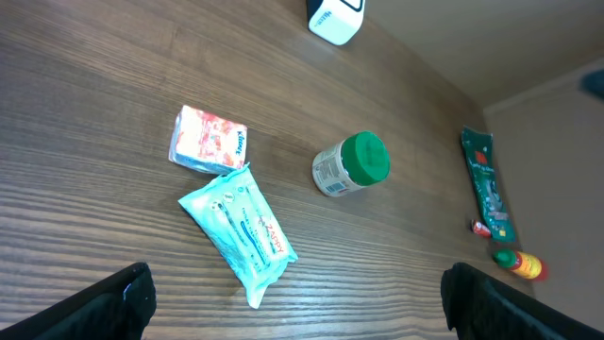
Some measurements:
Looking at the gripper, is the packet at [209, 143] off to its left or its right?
left

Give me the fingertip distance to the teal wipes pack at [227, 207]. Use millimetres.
209 mm

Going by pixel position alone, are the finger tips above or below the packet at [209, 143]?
below

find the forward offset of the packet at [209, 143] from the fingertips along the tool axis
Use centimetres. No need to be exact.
21 cm

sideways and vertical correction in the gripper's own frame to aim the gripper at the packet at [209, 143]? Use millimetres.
left by 93 mm, then down by 37 mm

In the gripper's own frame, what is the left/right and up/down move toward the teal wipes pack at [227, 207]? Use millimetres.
left by 71 mm, then down by 88 mm

